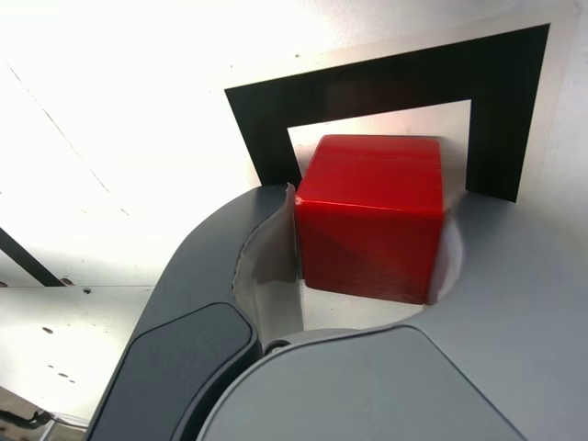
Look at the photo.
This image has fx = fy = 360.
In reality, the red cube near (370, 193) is 40 mm wide.
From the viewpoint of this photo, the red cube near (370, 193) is 100 mm away.
